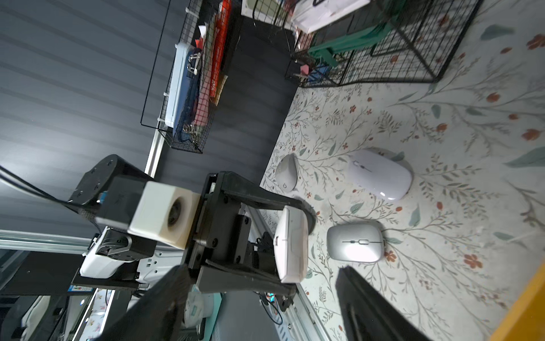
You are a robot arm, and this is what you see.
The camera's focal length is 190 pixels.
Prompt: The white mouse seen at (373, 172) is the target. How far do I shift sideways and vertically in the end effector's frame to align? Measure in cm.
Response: right by 17.8, then down by 5.9

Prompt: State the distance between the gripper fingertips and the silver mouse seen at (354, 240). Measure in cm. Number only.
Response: 27.1

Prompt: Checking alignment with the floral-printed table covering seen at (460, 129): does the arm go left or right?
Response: right

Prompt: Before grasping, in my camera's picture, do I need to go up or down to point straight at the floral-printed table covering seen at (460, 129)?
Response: up

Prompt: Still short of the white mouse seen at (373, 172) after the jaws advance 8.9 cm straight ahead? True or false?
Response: true

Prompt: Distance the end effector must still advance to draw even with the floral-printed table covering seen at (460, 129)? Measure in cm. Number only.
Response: 18.0

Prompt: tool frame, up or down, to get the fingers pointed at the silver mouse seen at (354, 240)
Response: down

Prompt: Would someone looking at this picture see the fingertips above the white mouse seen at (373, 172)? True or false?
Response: false

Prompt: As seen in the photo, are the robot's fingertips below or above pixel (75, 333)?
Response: above

